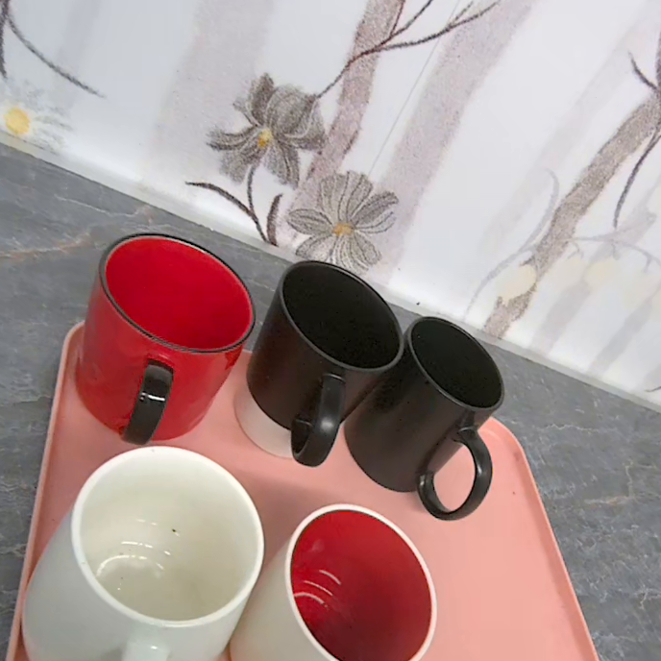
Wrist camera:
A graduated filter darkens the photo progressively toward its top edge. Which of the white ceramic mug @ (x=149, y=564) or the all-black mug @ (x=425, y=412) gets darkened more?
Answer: the all-black mug
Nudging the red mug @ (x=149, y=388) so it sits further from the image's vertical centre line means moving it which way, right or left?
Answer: left
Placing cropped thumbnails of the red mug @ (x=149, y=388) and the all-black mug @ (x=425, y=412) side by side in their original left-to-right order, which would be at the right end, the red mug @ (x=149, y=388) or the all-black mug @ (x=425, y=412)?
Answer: the all-black mug
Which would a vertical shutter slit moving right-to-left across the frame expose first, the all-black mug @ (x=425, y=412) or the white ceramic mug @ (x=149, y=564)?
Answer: the all-black mug
